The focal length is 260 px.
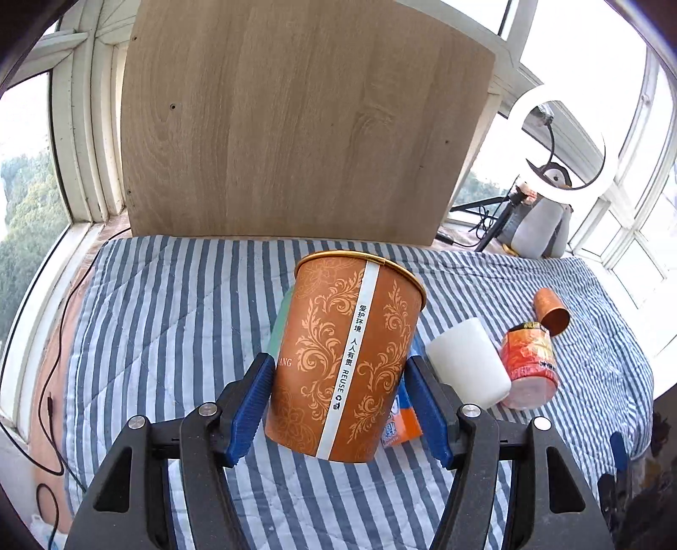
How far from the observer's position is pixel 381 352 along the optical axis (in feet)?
0.327

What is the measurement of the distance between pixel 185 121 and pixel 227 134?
0.061 meters

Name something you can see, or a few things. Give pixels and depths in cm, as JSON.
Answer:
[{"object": "orange paper cup", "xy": [345, 360], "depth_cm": 9.6}, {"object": "striped bed cover", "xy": [169, 322], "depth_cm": 23.9}]

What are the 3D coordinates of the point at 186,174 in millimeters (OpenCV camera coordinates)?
(-203, -152, 279)

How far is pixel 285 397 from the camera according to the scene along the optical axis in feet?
0.321

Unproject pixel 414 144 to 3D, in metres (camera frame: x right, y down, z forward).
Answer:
(0.104, -0.201, 0.313)

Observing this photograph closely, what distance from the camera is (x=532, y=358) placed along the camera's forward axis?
26.1cm

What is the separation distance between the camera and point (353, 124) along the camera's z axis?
28.2 centimetres

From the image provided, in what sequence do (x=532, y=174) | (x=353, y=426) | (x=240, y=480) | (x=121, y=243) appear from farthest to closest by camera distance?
(x=532, y=174)
(x=121, y=243)
(x=240, y=480)
(x=353, y=426)

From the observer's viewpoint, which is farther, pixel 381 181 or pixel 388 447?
pixel 381 181

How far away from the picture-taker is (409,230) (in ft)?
1.370

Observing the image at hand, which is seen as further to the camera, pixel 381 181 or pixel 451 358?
pixel 381 181

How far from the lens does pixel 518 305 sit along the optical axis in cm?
43.8

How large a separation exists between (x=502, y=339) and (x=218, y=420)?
41.3 centimetres

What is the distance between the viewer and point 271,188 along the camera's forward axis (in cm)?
32.5

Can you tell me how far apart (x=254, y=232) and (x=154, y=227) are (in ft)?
0.536

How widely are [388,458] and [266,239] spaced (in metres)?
0.328

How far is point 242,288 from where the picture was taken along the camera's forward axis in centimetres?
29.7
